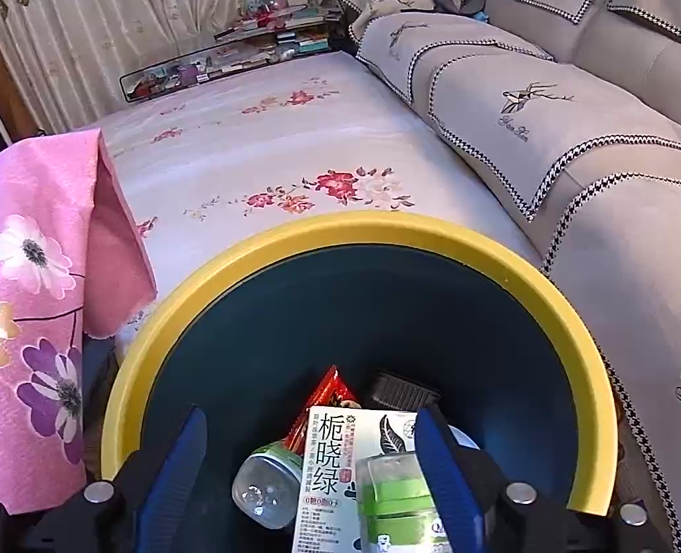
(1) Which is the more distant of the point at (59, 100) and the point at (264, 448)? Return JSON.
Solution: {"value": "point at (59, 100)"}
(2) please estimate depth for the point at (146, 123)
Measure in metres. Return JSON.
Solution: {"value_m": 1.71}
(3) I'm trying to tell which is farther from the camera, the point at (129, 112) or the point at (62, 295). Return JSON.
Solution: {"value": "point at (129, 112)"}
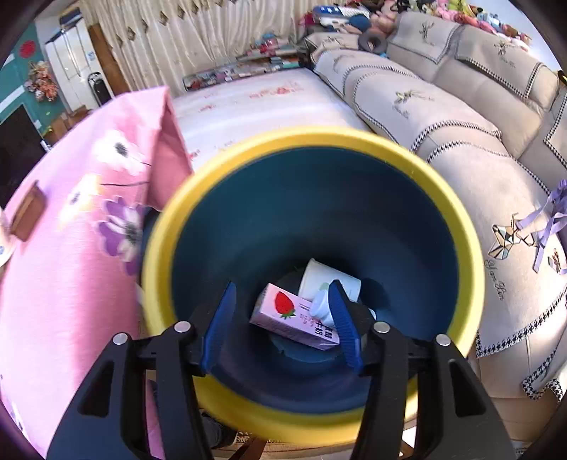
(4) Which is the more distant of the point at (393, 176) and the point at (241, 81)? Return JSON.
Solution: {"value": "point at (241, 81)"}
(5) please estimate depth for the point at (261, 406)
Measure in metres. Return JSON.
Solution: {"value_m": 0.09}
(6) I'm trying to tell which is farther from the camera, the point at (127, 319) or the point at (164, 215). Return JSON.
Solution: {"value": "point at (164, 215)"}
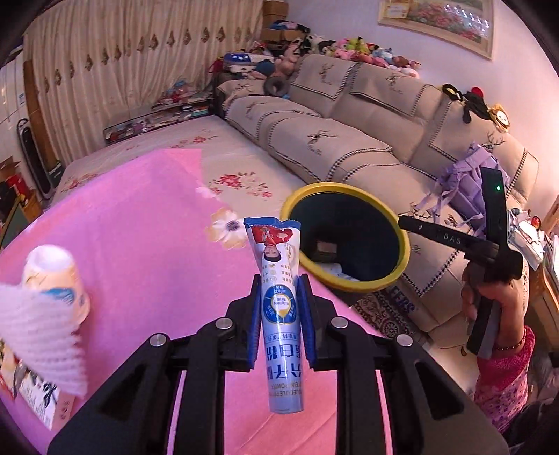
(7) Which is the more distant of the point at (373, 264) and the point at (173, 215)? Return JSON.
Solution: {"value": "point at (373, 264)"}
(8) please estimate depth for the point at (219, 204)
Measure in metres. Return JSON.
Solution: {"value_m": 0.29}
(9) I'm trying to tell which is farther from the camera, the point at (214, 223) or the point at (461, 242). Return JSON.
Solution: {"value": "point at (214, 223)"}
